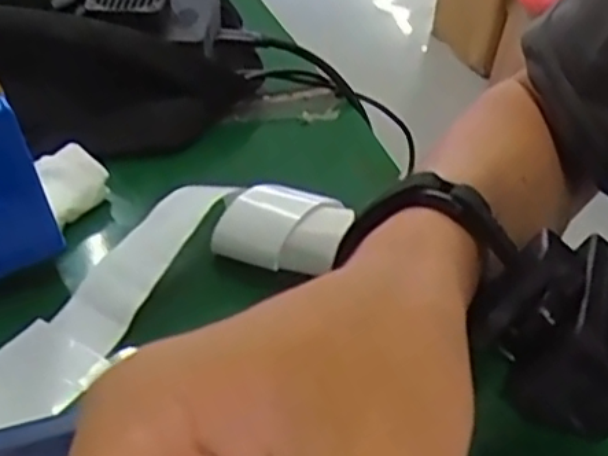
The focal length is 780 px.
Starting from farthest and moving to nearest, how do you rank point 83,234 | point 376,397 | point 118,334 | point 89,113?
point 89,113, point 83,234, point 118,334, point 376,397

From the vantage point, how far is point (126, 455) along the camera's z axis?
129mm

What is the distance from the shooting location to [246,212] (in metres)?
0.331

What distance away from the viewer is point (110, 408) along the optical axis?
0.138m

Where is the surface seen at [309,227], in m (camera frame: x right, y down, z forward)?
(0.002, 0.000, 0.330)

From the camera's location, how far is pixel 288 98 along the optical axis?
472 millimetres

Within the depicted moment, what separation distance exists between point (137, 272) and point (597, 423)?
181 millimetres

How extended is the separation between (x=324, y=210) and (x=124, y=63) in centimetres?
14.5

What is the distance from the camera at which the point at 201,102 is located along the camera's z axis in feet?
1.418

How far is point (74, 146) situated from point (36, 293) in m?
0.075

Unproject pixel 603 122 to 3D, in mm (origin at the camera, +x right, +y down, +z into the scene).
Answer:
(118, -41, 312)

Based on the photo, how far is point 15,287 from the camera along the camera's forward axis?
1.060 feet

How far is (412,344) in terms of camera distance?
0.167 m

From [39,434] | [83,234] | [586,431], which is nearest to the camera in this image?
[586,431]

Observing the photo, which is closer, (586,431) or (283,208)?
(586,431)

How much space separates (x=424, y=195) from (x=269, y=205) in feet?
0.364

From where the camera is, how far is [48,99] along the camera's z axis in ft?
1.375

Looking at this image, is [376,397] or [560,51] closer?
[376,397]

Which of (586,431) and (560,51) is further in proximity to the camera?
(560,51)

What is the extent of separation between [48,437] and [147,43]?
0.241m

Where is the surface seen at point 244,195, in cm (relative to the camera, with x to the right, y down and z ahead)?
(-2.5, -1.4, 33.3)

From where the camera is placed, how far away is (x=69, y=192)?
356mm

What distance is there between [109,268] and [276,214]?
0.072 m
